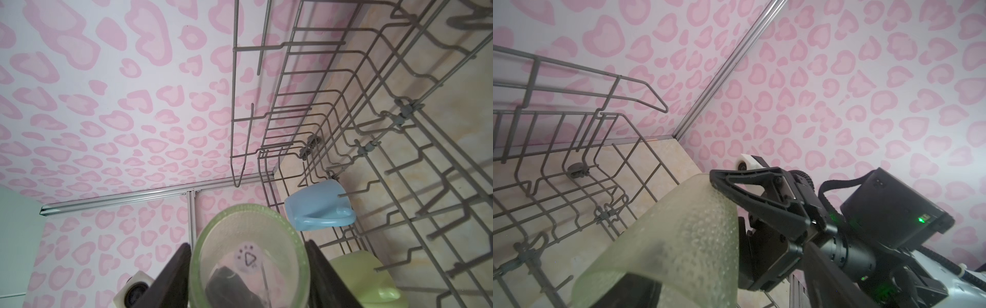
- Depth of the yellow-green mug at x=366, y=279 from the viewer?
- Around 0.255 metres
- What's the depth of the surface at x=58, y=148 in this frame?
- Around 0.470 metres
- The surface at x=137, y=106 vs the surface at x=376, y=218: is the first one farther from the camera?
- Yes
